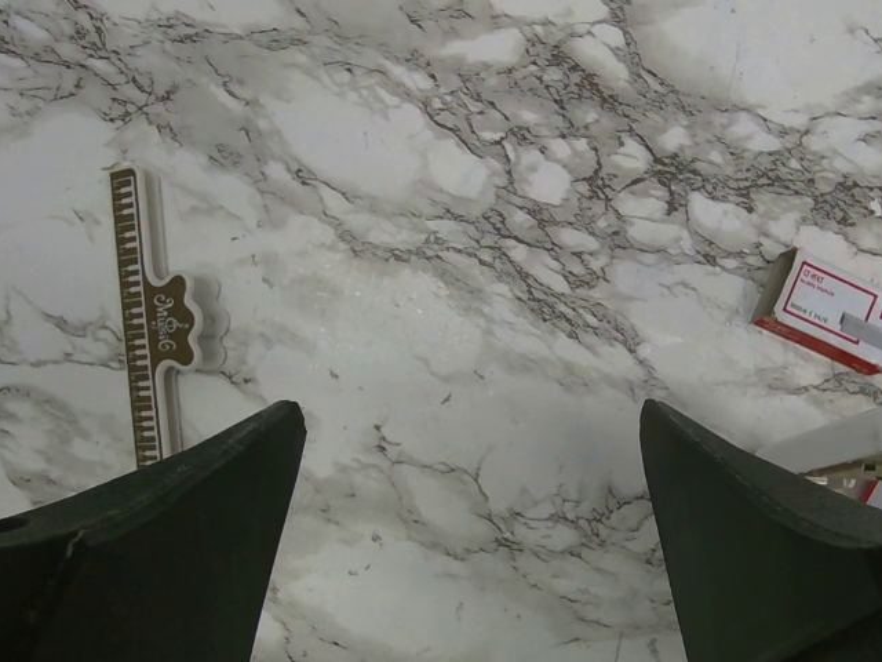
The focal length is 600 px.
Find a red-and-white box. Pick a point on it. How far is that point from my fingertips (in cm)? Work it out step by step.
Where the fingertips would meet: pixel (469, 413), depth ≈ 14.9 cm
Red-and-white box: pixel (823, 309), depth ≈ 28.7 cm
Forward = object depth - fingertip depth = 28.7 - 14.9 = 13.8 cm
Right of the fingertips ≈ 16.4 cm
Down from the fingertips ≈ -3.3 cm
Straight-line distance = sqrt(forward^2 + right^2 + down^2) = sqrt(13.8^2 + 16.4^2 + (-3.3)^2) = 21.7 cm
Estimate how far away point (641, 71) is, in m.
0.30
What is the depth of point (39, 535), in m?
0.07
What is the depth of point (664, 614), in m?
0.30
